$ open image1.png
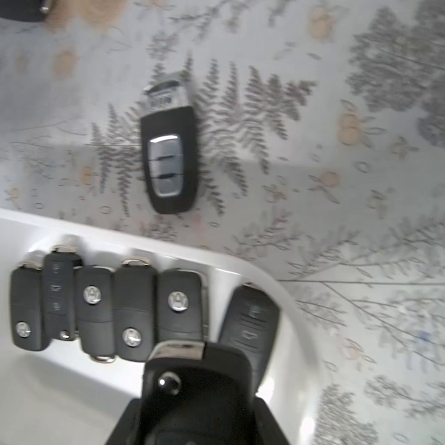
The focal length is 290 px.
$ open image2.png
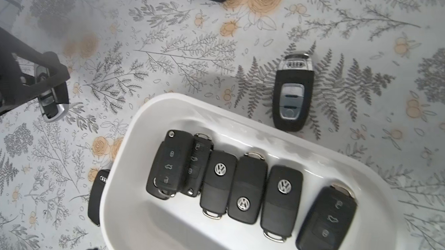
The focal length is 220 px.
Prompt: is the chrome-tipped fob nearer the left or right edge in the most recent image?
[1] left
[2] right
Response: 2

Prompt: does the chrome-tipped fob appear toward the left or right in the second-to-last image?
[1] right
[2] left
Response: 2

